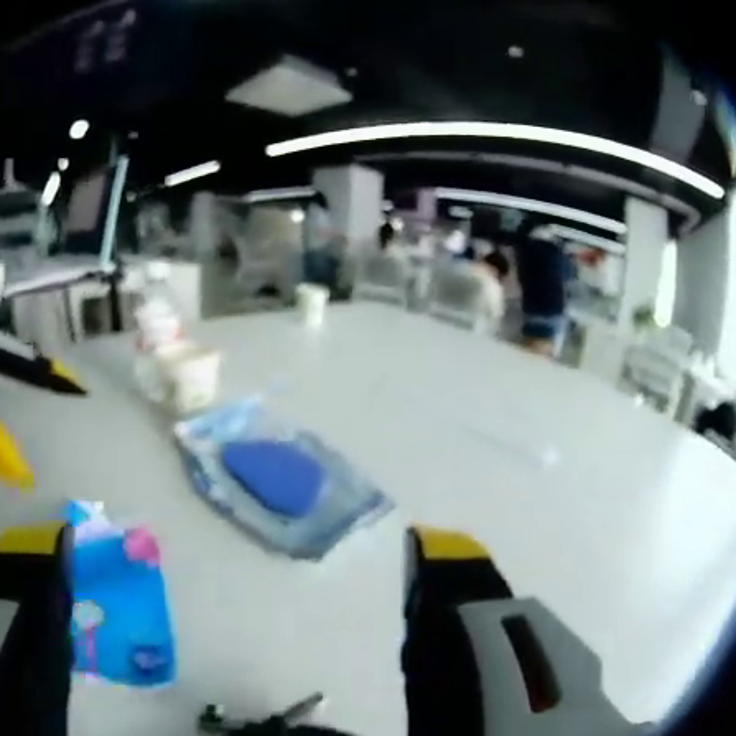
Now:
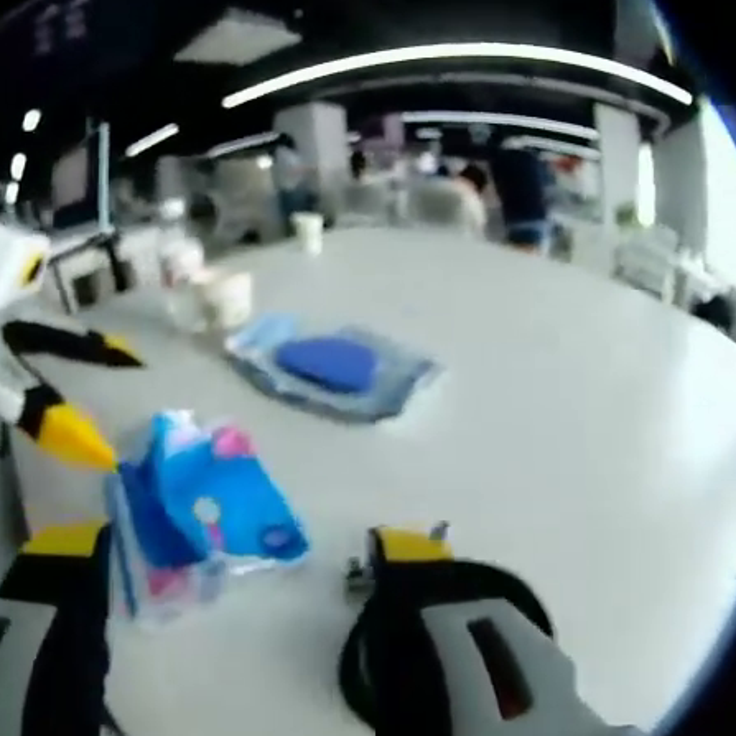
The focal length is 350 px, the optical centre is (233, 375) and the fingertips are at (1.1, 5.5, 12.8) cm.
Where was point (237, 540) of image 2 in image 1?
[107, 651]
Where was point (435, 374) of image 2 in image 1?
[382, 513]
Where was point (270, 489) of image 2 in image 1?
[161, 606]
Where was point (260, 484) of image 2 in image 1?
[154, 598]
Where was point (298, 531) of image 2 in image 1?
[172, 657]
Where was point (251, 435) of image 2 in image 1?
[161, 542]
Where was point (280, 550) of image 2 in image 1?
[144, 674]
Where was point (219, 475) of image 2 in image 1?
[119, 576]
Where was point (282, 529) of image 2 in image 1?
[155, 651]
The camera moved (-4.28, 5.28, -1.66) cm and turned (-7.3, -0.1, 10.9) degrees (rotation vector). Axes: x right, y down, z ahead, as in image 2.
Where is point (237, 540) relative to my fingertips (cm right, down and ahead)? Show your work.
Match in image 1: (107, 651)
Lens distortion: too large to triangulate
Estimated depth ≈ 17.2 cm
Right of the camera ≈ 0.2 cm
Down from the camera ≈ 8.8 cm
From the fingertips = (right, down, depth) - fingertips = (0.2, 8.8, 17.2) - (1.1, 5.5, 12.8) = (-0.9, 3.3, 4.4) cm
Between the fingers? no
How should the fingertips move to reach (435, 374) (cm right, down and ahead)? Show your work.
Match in image 1: (382, 513)
Lens distortion: too large to triangulate
Estimated depth ≈ 26.5 cm
Right of the camera ≈ 17.4 cm
Down from the camera ≈ -0.1 cm
From the fingertips = (right, down, depth) - fingertips = (17.4, -0.1, 26.5) - (1.1, 5.5, 12.8) = (16.3, -5.6, 13.7) cm
Between the fingers? no
